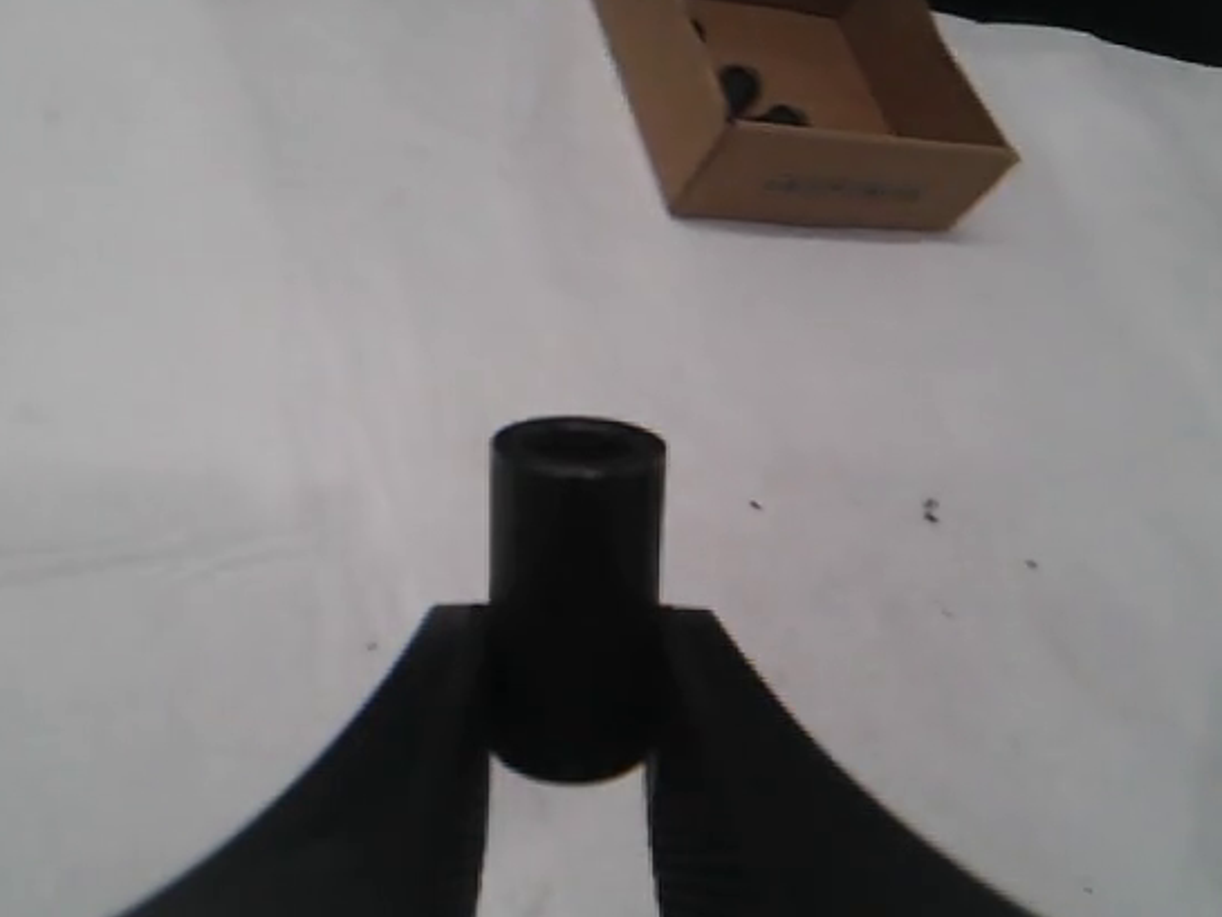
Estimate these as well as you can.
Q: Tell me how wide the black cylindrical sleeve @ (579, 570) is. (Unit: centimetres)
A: 1.7
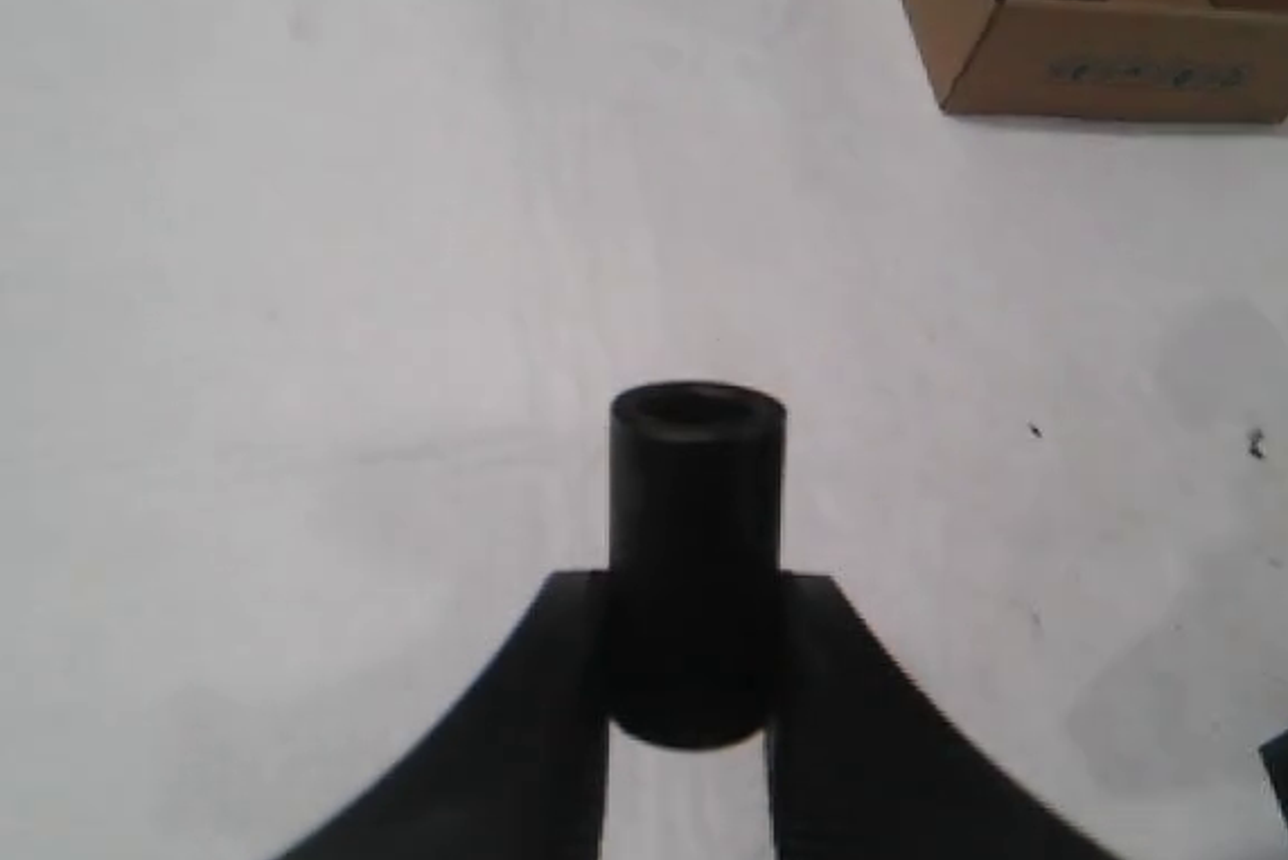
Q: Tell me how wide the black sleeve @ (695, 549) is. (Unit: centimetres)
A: 1.7
